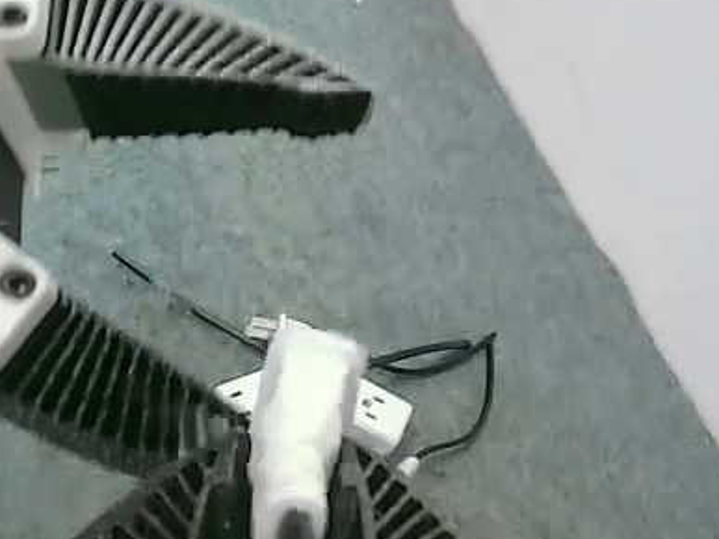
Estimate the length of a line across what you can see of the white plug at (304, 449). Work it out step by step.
Physical size: about 1.4 cm
Endpoints: (251, 436), (337, 458)
Size in the image = sqrt((337 - 251)^2 + (458 - 436)^2) = 89 px
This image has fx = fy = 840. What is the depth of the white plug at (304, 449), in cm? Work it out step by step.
Depth = focal length * physical size / size in the image = 840 * 1.4 / 89 = 13.2 cm
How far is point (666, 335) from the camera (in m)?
0.61
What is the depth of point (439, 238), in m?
0.58
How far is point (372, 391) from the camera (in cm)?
45.2
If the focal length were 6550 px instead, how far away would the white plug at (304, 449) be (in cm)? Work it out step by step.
Depth = focal length * physical size / size in the image = 6550 * 1.4 / 89 = 103.0 cm
